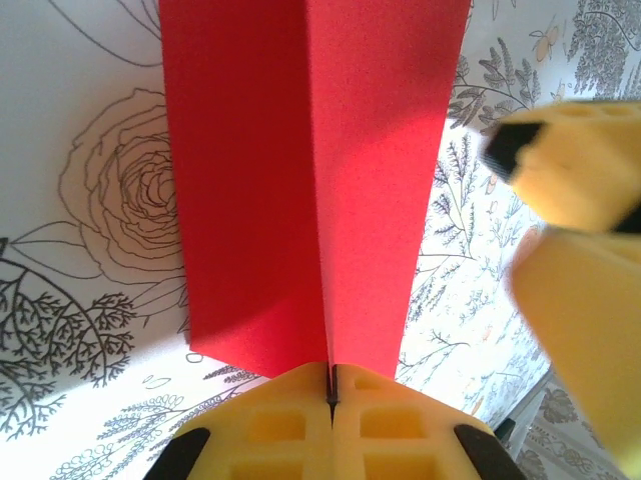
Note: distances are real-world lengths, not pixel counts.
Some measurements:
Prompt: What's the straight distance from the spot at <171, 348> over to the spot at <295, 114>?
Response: Around 0.064 m

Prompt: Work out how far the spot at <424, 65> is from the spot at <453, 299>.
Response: Around 0.133 m

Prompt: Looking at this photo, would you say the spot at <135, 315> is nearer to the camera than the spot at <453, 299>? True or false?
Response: True

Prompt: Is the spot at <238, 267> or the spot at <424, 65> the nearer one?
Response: The spot at <238, 267>

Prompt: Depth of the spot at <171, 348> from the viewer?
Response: Around 0.096 m

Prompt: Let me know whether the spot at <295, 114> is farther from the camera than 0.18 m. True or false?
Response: False

